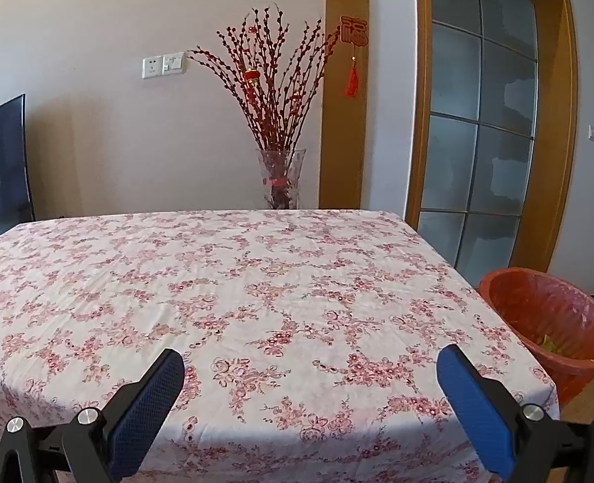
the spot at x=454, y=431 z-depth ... 204 mm
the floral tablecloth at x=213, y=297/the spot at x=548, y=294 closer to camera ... the floral tablecloth at x=213, y=297
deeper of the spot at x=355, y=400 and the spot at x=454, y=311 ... the spot at x=454, y=311
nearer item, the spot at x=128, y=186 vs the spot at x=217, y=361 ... the spot at x=217, y=361
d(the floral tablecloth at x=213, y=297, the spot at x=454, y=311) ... 308 mm
